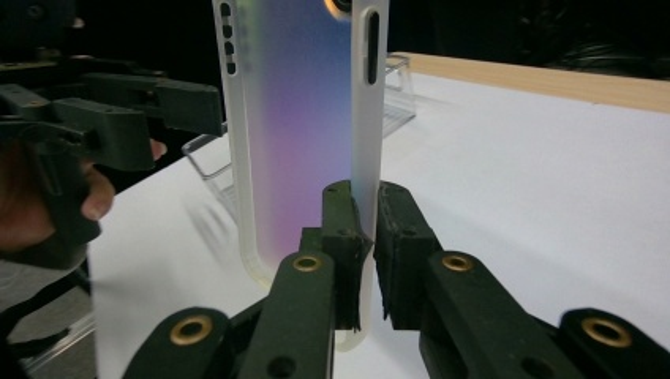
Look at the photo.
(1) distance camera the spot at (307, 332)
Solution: About 54 millimeters.
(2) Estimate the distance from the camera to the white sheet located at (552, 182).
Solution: About 277 millimeters.
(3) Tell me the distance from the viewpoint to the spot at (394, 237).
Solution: About 77 millimeters.
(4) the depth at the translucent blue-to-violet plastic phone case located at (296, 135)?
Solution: About 179 millimeters.
